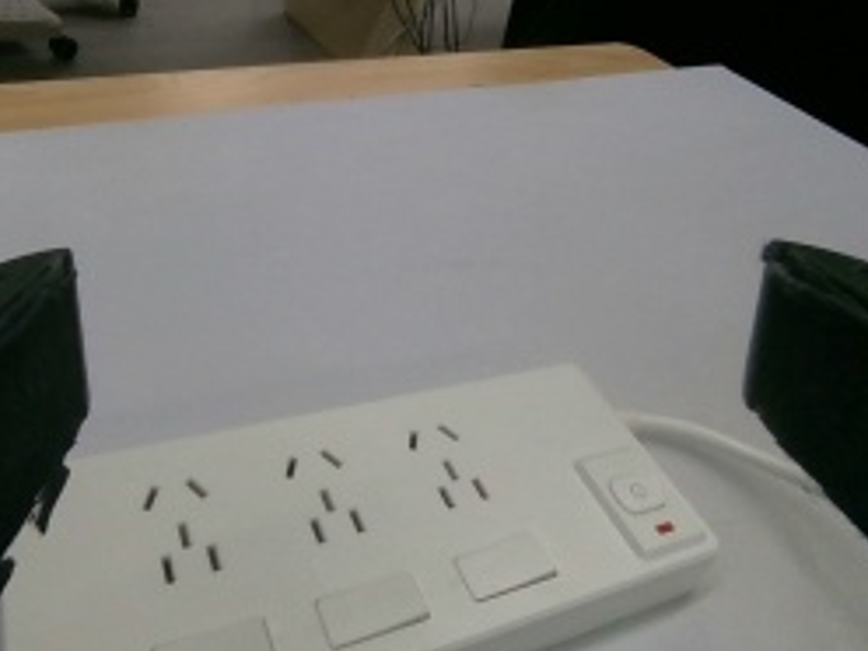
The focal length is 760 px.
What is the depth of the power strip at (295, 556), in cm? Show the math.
Actual size ≈ 20.9 cm
Edges: (5, 613), (671, 483)
Size in pixels = √((671 - 5)² + (613 - 483)²) = 679 px
Depth = focal length · actual size / size in pixels = 760 · 20.9 / 679 = 23.4 cm
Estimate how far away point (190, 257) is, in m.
0.35
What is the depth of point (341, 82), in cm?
56.8
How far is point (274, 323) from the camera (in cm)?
32.8
